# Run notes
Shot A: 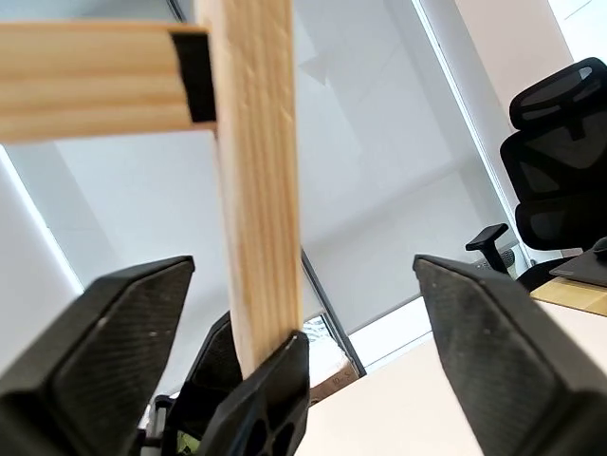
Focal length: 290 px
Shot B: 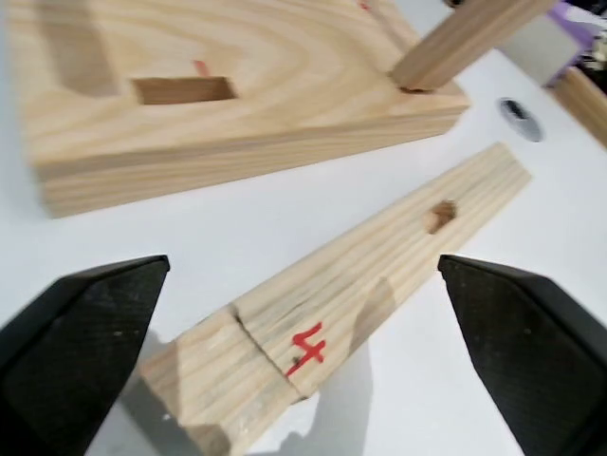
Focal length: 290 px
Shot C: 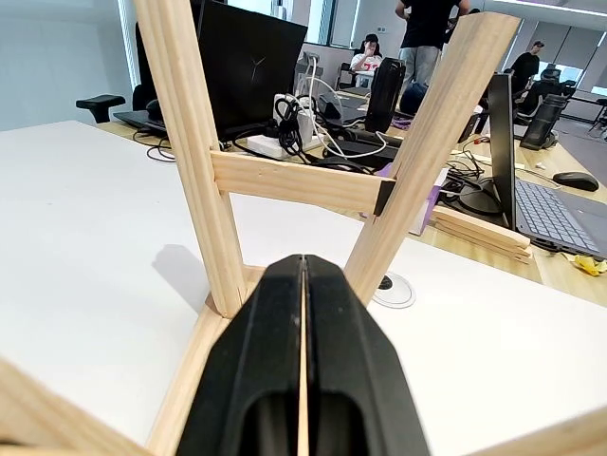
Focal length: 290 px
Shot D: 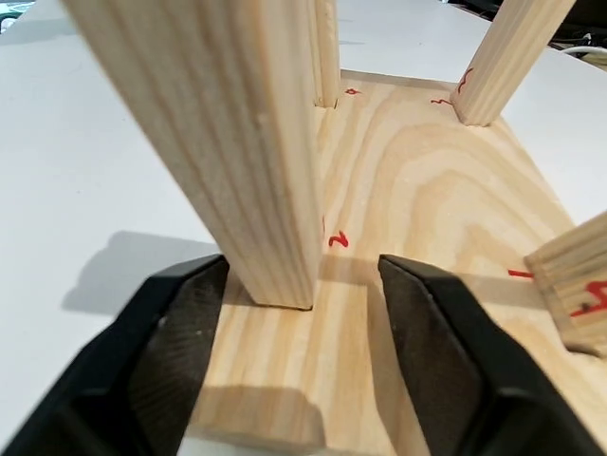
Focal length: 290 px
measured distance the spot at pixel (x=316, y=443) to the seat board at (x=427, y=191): 11.6 centimetres
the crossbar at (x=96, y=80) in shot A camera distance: 6.5 centimetres
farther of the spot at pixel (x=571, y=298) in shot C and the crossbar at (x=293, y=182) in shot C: The spot at pixel (x=571, y=298) in shot C
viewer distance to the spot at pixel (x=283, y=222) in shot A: 8.0 centimetres
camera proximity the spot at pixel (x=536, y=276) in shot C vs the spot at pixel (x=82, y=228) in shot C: The spot at pixel (x=82, y=228) in shot C
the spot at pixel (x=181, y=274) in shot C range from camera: 28.9 centimetres
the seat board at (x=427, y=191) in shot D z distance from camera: 14.0 centimetres
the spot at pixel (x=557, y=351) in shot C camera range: 26.8 centimetres
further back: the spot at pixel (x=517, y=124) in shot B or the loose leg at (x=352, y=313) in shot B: The spot at pixel (x=517, y=124) in shot B
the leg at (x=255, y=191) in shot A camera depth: 7.6 centimetres
